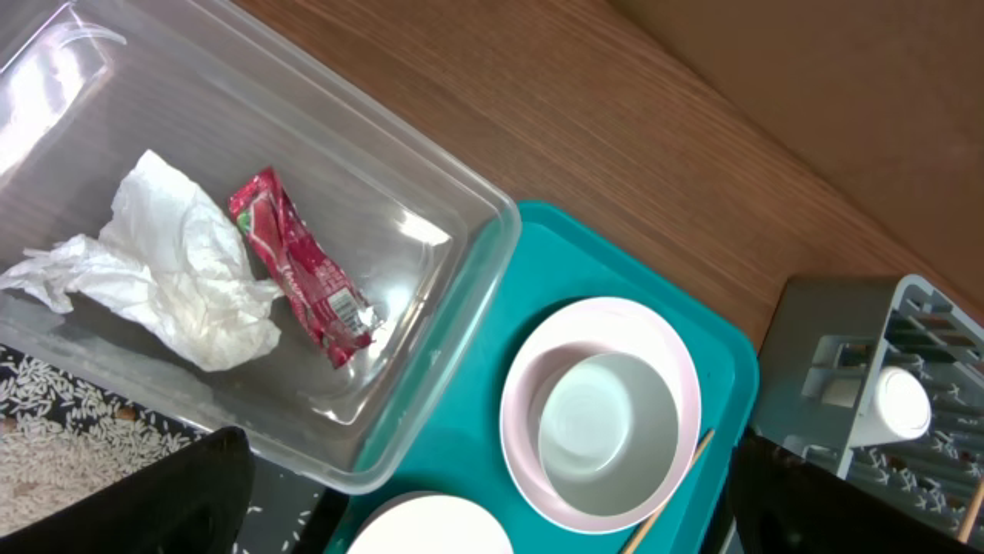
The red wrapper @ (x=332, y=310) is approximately 3.4 cm in width.
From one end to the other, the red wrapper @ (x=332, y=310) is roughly 12.9 cm.
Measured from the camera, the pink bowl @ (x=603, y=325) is 41.7 cm away.
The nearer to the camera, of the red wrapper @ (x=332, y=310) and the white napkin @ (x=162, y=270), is the white napkin.
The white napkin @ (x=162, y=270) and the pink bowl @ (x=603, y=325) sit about 31.4 cm from each other.
